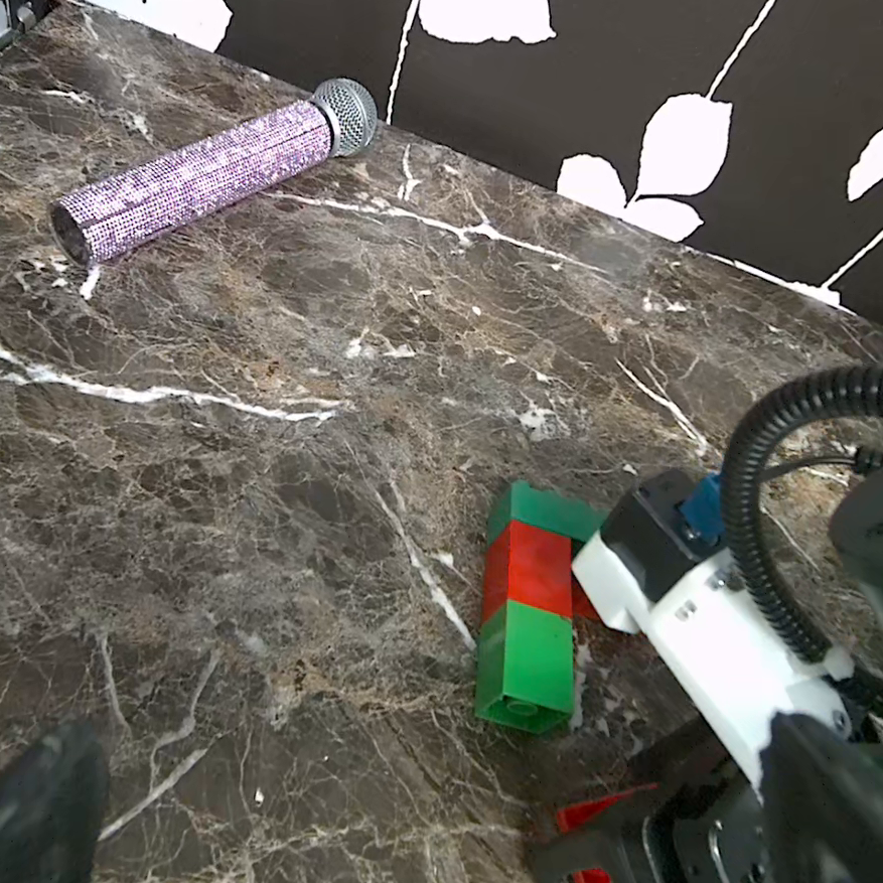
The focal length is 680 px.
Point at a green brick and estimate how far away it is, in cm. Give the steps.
Pixel: (524, 691)
Edge pixels: (478, 664), (573, 670)
Size in the image = sqrt((573 - 478)**2 + (670 - 664)**2) = 95 px
True size ~ 4.0 cm
Depth = focal length * true size / size in the image = 680 * 4.0 / 95 = 28.6 cm
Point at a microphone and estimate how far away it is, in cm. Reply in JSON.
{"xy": [148, 199], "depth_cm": 37.0}
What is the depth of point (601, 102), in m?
0.561
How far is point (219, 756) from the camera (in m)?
0.254
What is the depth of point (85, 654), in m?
0.260
